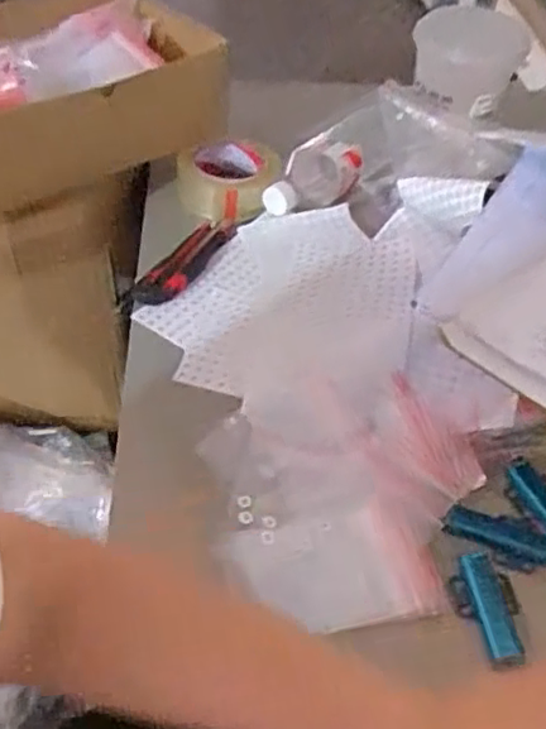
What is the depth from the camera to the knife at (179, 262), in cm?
74.3
